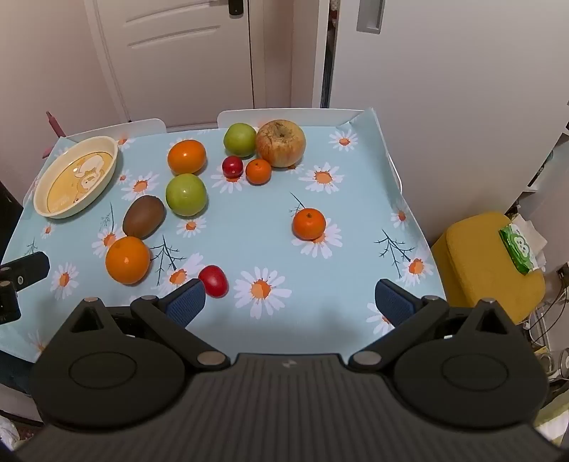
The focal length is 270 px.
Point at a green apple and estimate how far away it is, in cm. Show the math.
Position in the image: (186, 196)
Edges: (186, 173), (186, 216)
Size in pixels = 216 - 173 = 43 px
Actual size ≈ 5.4 cm
Depth = focal length · actual size / size in pixels = 270 · 5.4 / 43 = 33.9 cm
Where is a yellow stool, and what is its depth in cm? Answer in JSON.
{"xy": [475, 265], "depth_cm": 64.2}
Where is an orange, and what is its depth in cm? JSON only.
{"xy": [127, 262], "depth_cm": 25.4}
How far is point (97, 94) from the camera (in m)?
1.014
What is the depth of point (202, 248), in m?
0.313
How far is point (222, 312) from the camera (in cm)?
26.5
